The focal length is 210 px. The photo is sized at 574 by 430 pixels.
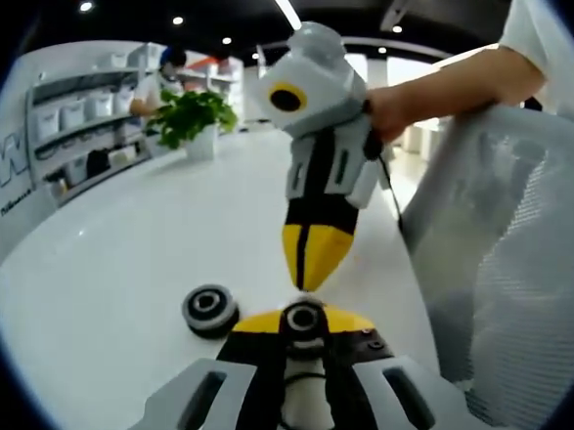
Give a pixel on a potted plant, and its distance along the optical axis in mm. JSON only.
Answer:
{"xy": [190, 117], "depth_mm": 623}

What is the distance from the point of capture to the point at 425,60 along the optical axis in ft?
10.220

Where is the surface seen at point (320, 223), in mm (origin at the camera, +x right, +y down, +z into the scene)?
(22, 5, 135)

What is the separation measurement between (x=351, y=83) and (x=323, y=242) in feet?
0.372

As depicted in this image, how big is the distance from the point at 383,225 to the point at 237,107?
15.342 feet

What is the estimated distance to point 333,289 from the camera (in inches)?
6.40

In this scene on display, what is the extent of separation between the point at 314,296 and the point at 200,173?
0.503 metres

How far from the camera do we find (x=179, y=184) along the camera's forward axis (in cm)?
47.6

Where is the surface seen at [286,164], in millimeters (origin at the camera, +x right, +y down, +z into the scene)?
(-3, -133, 541)

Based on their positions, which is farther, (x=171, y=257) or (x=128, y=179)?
(x=128, y=179)

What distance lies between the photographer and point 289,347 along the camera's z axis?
0.107 meters

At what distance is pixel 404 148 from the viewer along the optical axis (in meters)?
4.258

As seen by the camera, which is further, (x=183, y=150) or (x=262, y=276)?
(x=183, y=150)

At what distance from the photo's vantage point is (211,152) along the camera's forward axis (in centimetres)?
75.2

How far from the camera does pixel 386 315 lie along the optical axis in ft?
0.429

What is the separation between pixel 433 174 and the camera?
0.208 meters

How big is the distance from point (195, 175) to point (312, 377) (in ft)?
1.818

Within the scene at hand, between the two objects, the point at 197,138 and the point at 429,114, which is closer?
the point at 429,114
